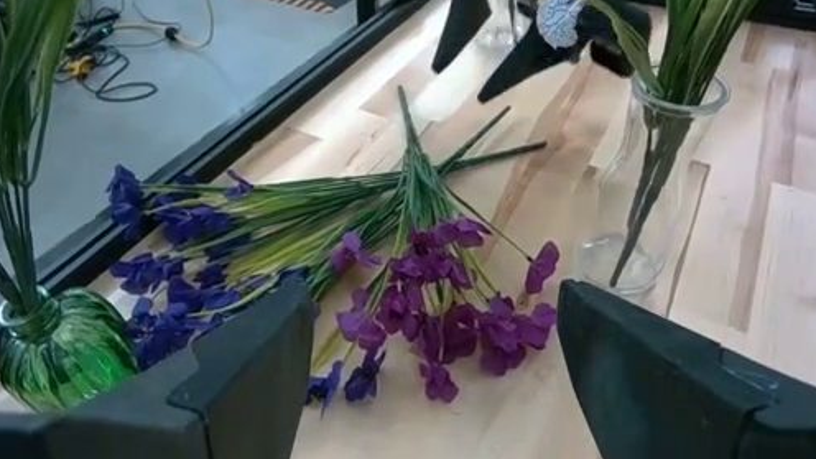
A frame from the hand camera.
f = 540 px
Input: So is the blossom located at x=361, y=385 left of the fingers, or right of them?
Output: left
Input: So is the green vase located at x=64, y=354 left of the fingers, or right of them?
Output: left
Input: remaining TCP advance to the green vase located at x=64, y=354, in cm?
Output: 14.2 centimetres
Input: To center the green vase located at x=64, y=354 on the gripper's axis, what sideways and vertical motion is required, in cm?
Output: left: 18.4 centimetres / down: 11.4 centimetres
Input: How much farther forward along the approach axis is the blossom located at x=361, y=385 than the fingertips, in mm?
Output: 153 millimetres
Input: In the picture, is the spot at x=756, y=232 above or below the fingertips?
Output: above
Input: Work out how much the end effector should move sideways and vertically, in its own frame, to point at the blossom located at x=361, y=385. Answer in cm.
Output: left: 2.7 centimetres / down: 14.2 centimetres
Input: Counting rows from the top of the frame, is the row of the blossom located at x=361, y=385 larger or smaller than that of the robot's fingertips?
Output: larger
